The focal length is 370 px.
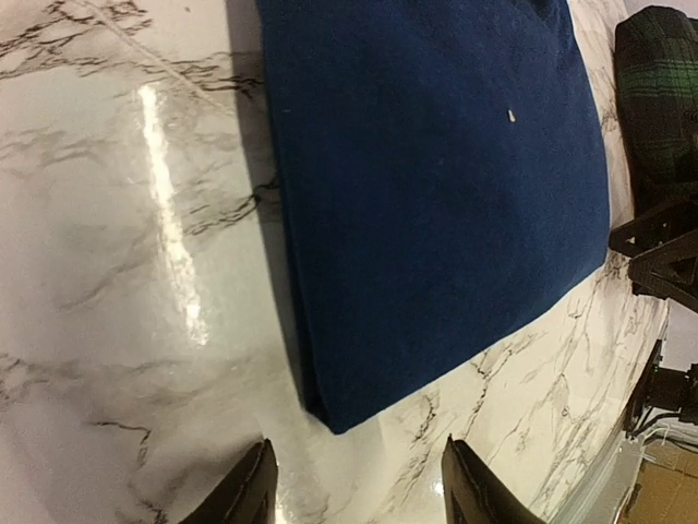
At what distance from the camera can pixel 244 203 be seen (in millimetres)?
90

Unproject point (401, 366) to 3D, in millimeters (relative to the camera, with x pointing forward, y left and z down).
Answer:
(117, -15, 32)

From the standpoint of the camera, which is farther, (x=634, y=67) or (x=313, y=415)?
(x=634, y=67)

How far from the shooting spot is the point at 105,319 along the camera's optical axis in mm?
71

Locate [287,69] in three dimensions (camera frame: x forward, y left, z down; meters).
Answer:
(0.087, 0.018, -0.053)

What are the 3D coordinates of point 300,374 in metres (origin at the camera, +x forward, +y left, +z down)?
(0.101, 0.016, 0.030)

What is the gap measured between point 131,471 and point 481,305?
0.130 meters

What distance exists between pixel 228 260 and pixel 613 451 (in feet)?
1.647

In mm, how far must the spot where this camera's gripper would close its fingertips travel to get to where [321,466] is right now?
21

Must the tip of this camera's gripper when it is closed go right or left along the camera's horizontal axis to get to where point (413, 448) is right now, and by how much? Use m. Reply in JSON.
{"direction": "right", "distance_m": 0.021}

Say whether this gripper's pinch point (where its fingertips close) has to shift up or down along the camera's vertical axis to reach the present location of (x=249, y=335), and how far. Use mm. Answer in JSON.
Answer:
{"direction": "up", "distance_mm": 36}

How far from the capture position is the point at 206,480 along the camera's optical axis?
8.5cm

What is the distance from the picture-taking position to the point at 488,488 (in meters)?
0.065

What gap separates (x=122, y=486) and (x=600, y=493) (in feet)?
1.779

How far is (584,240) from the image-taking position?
195 mm

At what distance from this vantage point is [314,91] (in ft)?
0.299

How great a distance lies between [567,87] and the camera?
7.44 inches

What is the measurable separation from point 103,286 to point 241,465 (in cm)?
5.3

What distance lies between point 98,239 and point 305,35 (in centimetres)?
7.5

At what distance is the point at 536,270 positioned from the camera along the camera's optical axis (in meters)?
0.159

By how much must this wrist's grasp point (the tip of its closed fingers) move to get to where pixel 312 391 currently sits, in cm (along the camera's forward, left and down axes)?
(1.1, 1.4, -1.7)

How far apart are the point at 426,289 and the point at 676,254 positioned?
20.5 cm

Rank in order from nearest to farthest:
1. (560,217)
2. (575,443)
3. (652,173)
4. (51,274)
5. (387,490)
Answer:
(51,274) < (387,490) < (560,217) < (575,443) < (652,173)

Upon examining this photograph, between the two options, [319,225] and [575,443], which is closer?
[319,225]

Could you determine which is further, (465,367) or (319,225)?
(465,367)

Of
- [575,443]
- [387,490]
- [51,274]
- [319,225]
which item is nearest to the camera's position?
[51,274]

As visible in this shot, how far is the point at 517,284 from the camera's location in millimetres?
150
